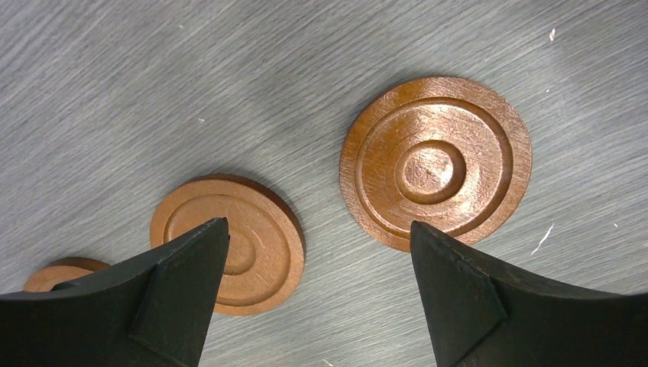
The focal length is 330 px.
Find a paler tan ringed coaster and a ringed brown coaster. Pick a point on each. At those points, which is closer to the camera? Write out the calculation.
Paler tan ringed coaster: at (264, 264), depth ≈ 23.2 cm
Ringed brown coaster: at (435, 160), depth ≈ 19.5 cm
Depths: 19.5 < 23.2
Closer to the camera: ringed brown coaster
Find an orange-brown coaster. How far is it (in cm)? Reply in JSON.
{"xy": [70, 267], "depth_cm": 24.8}
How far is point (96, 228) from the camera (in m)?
0.245
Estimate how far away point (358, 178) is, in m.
0.201
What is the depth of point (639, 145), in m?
0.186
